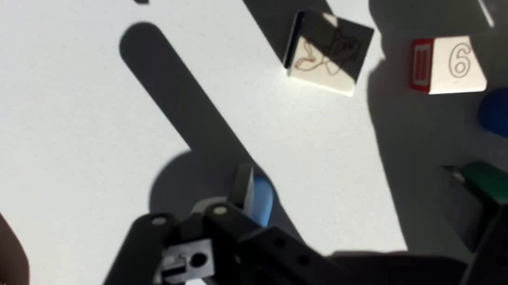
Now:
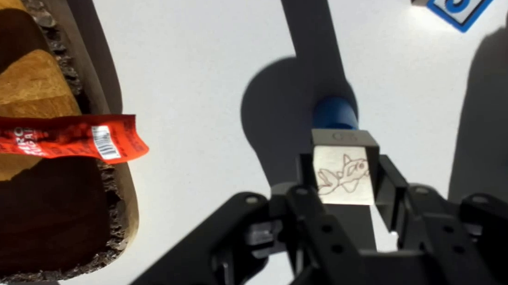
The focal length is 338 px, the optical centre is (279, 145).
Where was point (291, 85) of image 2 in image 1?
[195, 180]
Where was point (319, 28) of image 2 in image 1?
[200, 116]
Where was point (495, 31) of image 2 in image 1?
[377, 65]
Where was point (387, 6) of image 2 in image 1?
[259, 75]
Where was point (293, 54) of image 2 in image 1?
[187, 148]
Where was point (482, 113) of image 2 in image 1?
[402, 147]
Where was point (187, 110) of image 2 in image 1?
[95, 239]
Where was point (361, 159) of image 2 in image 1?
hidden
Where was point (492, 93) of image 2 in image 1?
[402, 125]
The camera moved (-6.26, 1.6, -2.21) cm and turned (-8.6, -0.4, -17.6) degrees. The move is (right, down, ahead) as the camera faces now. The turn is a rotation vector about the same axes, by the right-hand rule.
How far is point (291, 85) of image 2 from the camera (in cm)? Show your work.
Same point in image 1: (195, 180)
Lens distortion: small
With the camera's turn undone = (195, 180) rotated by (8.6, 0.4, 17.6) degrees = (198, 103)
Parallax in x = 198 - 291 = -93 px
Pixels from centre = 198 - 279 = -81 px
Depth = (focal length × move right - pixels from centre × move ahead) / parallax = (338 × (-6.26) - (-81) × (-2.21)) / (-93) = (-2115.88 - 179.01) / (-93) = -2294.89 / (-93) = 24.7 cm
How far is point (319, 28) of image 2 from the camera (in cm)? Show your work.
Same point in image 1: (200, 116)
Lens distortion: small
With the camera's turn undone = (200, 116) rotated by (8.6, 0.4, 17.6) degrees = (221, 42)
Parallax in x = 221 - 319 = -98 px
Pixels from centre = 221 - 279 = -58 px
Depth = (focal length × move right - pixels from centre × move ahead) / parallax = (338 × (-6.26) - (-58) × (-2.21)) / (-98) = (-2115.88 - 128.18) / (-98) = -2244.06 / (-98) = 22.9 cm
